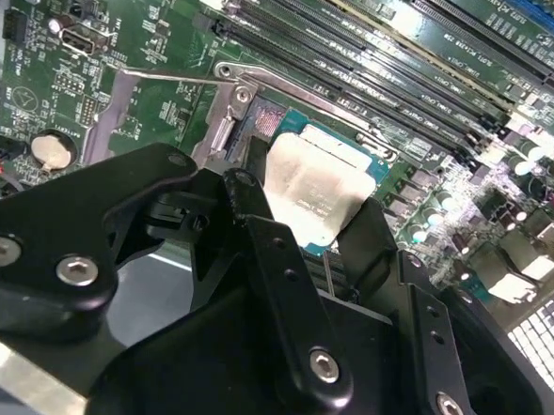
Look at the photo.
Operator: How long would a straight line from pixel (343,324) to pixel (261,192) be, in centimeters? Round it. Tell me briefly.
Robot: Pixel (343,324) and pixel (261,192) are 5 cm apart.
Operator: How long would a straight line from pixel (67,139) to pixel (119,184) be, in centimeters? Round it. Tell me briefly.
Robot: Pixel (67,139) and pixel (119,184) are 14 cm apart.
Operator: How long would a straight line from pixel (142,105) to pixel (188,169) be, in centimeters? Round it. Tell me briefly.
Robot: Pixel (142,105) and pixel (188,169) are 10 cm apart.
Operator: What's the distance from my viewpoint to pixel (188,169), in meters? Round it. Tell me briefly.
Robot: Along the camera's viewing axis, pixel (188,169) is 0.11 m out.
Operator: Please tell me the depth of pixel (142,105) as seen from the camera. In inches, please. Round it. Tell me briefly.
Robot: The camera sees pixel (142,105) at a depth of 7 in.
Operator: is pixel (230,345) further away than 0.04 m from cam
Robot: Yes
